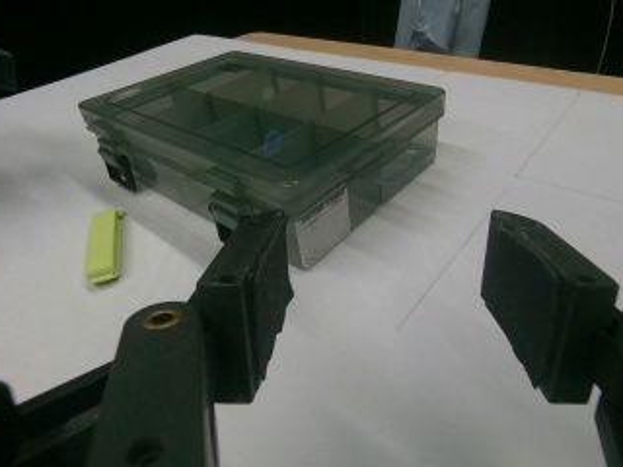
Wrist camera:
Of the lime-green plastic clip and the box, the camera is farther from the box.
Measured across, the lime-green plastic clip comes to 15 mm.
